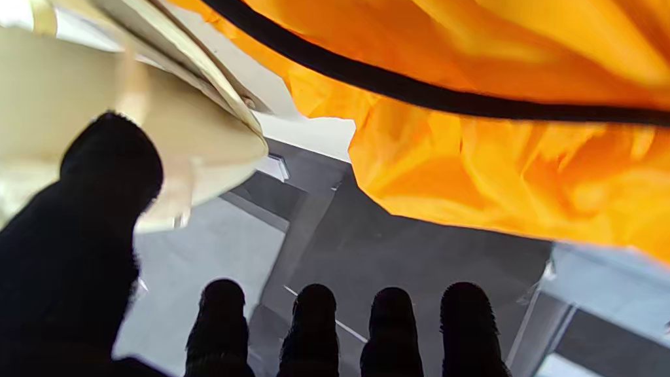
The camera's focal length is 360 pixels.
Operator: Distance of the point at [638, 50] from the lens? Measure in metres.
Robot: 0.107 metres
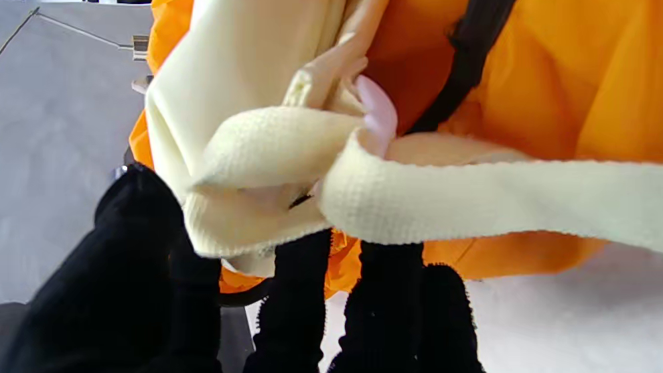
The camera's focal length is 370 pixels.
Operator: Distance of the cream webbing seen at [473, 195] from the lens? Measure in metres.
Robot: 0.073 metres
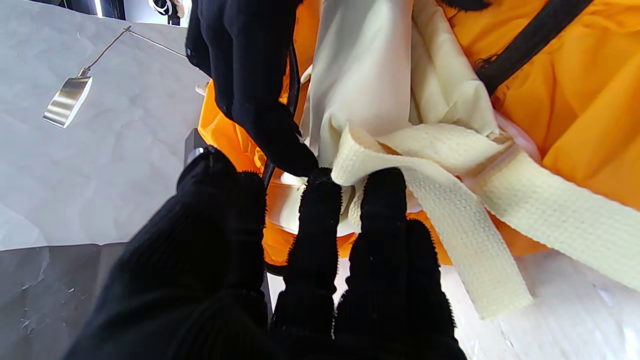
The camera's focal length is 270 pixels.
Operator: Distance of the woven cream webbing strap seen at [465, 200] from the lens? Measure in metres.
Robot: 0.109 metres
